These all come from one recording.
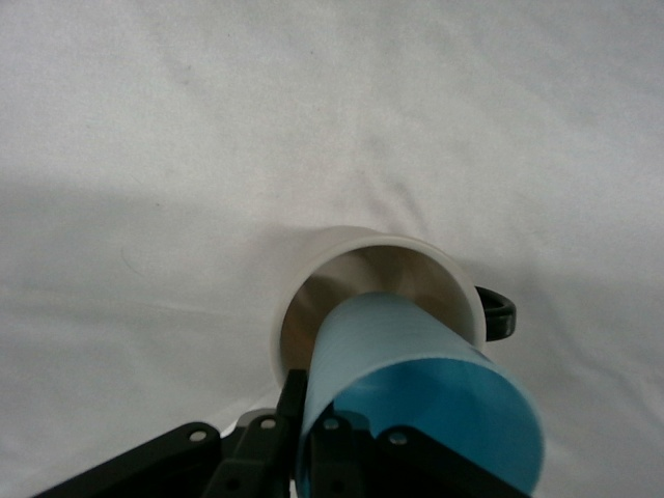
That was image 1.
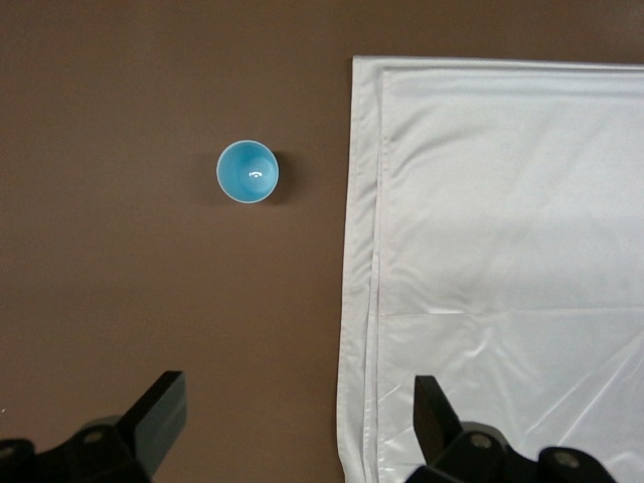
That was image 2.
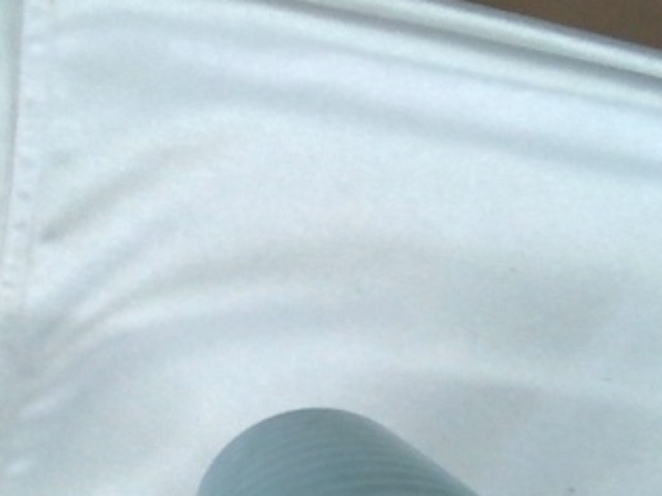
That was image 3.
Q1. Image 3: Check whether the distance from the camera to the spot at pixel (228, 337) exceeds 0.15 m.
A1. Yep

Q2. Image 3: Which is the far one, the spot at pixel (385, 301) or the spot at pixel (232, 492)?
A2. The spot at pixel (385, 301) is deeper.

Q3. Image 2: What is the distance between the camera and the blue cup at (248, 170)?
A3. About 0.553 m.

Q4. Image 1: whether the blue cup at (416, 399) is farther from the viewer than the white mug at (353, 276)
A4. Nope

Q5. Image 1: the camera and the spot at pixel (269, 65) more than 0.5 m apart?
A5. Nope

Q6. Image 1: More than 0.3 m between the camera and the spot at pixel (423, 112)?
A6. Nope

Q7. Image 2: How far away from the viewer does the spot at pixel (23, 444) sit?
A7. 0.101 m or so.

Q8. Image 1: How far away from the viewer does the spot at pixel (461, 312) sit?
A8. 0.225 m or so.

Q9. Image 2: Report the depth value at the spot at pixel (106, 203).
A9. It's 0.563 m away.

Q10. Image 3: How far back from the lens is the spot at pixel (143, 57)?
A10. Looks like 0.299 m.

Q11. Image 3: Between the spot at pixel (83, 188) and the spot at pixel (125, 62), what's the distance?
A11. 0.048 m or so.

